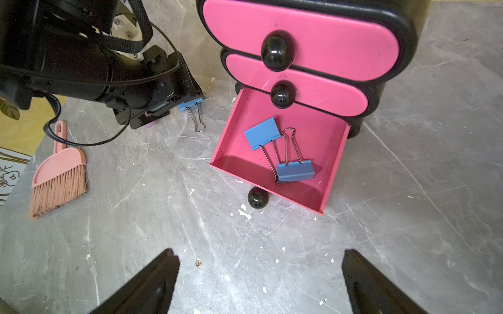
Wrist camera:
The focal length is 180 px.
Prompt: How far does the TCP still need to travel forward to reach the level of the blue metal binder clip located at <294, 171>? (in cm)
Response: Roughly 15.8 cm.

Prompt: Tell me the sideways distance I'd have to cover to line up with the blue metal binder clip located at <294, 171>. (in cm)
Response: Right: 5.3 cm.

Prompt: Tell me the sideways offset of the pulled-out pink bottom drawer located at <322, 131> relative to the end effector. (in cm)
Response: Right: 9.9 cm.

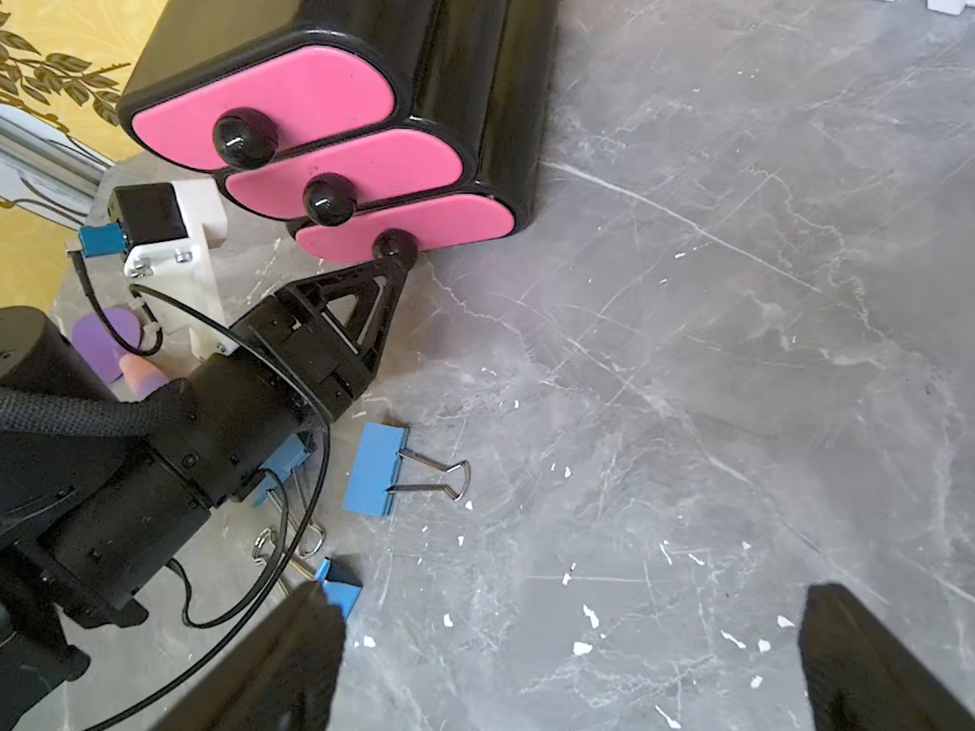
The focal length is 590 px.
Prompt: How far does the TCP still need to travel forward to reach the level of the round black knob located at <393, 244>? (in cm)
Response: Roughly 30.6 cm.

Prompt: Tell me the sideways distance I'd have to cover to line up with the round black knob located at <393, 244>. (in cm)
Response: Left: 11.6 cm.

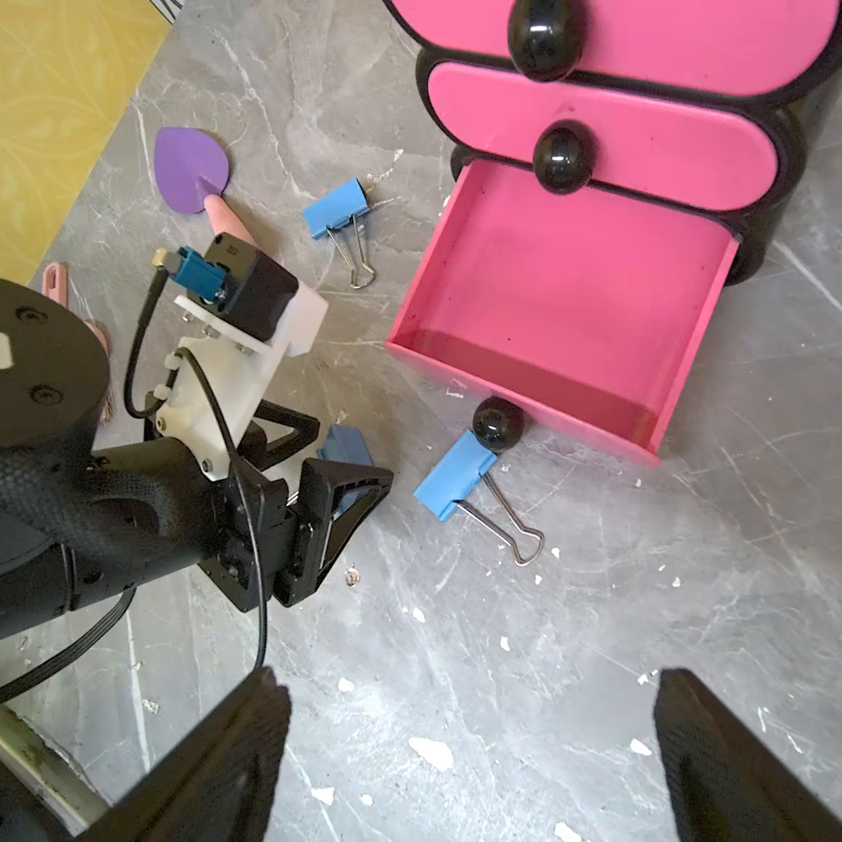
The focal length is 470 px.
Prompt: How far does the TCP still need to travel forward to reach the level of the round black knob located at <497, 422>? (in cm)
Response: Roughly 18.0 cm.

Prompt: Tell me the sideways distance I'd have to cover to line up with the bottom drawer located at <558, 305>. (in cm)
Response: Right: 5.9 cm.

